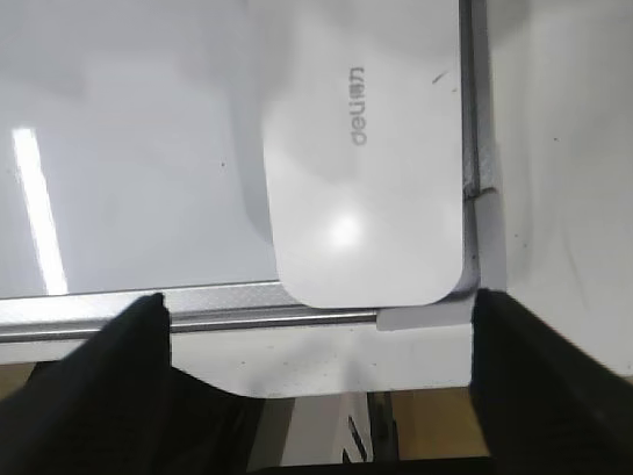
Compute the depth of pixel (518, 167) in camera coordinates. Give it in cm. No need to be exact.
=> 21 cm
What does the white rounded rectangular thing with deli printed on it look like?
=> Probably a board eraser
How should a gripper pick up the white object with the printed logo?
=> Grip gently across its long sides
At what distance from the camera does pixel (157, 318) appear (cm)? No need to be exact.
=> 11 cm
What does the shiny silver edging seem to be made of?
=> Metal, probably aluminium
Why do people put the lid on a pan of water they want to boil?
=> To keep heat in
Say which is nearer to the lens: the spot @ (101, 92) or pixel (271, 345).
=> The spot @ (101, 92)
